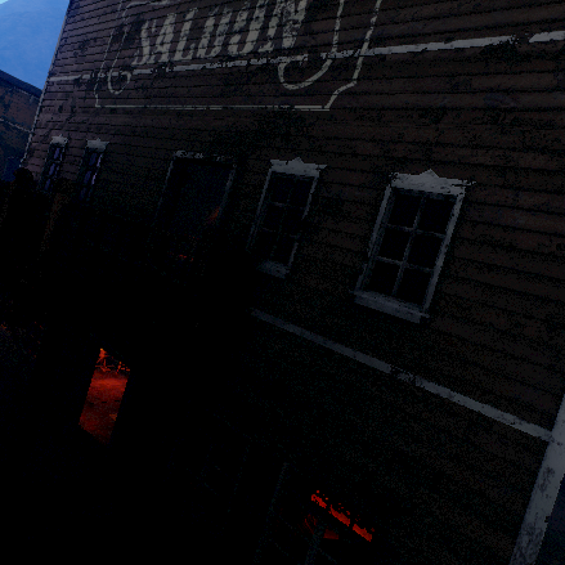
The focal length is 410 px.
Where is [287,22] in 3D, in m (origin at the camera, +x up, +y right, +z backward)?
(4.28, 0.09, -6.68)

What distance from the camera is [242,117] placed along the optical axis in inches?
275

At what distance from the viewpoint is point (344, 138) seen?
5.74 metres

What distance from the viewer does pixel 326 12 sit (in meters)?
6.25

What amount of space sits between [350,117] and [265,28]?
2.70 metres

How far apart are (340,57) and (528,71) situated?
2546mm

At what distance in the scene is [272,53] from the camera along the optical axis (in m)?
6.80

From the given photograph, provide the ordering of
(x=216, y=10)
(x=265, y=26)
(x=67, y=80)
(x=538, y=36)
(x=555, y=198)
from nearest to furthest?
(x=555, y=198) < (x=538, y=36) < (x=265, y=26) < (x=216, y=10) < (x=67, y=80)

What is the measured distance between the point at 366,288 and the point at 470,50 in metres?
3.11

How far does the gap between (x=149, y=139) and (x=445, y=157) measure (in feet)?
20.0

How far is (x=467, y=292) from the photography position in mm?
4547

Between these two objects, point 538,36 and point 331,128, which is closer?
point 538,36

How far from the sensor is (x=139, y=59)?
30.0 ft

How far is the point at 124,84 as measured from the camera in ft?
30.7

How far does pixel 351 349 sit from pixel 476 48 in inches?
154

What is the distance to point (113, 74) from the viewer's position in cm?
969

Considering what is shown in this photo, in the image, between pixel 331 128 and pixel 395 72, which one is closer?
pixel 395 72

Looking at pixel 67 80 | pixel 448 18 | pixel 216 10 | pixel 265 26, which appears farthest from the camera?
pixel 67 80

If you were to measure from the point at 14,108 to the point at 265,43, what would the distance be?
75.8ft

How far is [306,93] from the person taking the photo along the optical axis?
6.22 m

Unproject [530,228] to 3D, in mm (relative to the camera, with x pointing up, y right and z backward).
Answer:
(558, 2558, -4282)

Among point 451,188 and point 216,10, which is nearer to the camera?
point 451,188

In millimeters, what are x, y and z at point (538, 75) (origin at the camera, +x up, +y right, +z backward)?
(2239, 2767, -4448)
